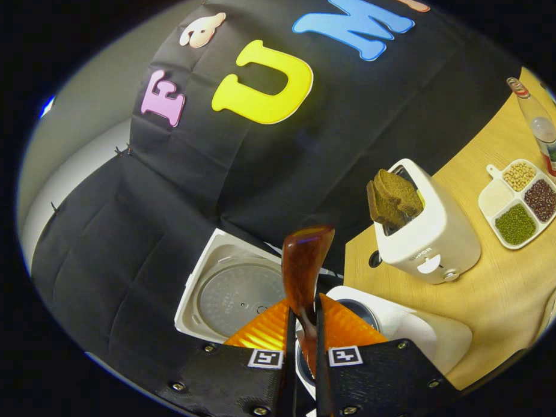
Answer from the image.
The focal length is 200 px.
farther object (the wooden spoon located at (305, 264) | the spot at pixel (194, 218)): the spot at pixel (194, 218)
straight-line distance the spot at pixel (185, 154) to the wooden spoon located at (305, 264): 80.6 cm
sensor-to-spot at pixel (290, 220) distance: 79.2 cm
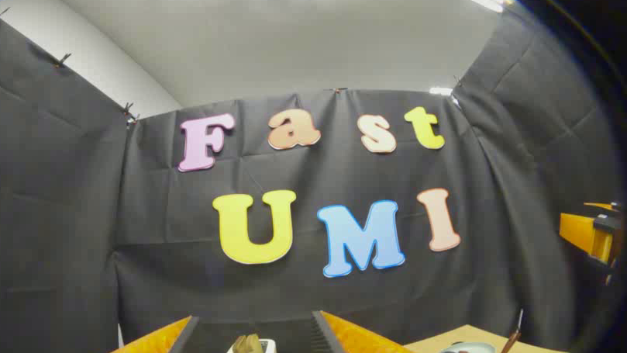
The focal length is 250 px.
farther object (the spot at pixel (269, 102) | the spot at pixel (306, 252)): the spot at pixel (269, 102)
straight-line distance the spot at pixel (181, 243) to the spot at pixel (269, 102): 92.3 cm
sensor-to-spot at pixel (209, 139) distance: 116.4 cm
